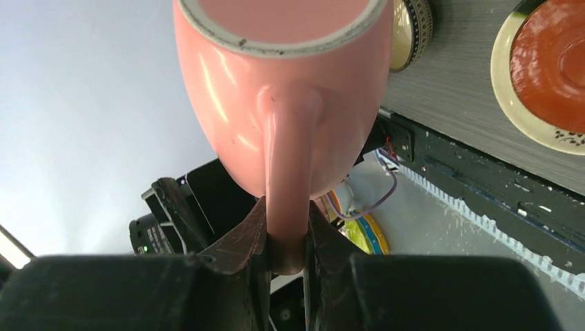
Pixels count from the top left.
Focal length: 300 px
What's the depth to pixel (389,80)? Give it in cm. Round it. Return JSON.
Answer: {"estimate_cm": 54}
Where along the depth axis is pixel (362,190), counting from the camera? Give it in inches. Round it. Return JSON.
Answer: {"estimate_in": 35}
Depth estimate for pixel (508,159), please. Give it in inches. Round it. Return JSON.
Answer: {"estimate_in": 14}
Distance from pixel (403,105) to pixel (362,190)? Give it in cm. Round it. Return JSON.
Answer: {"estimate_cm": 41}
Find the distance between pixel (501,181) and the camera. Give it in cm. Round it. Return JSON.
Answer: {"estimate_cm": 39}
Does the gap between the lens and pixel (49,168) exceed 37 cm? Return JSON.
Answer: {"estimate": true}
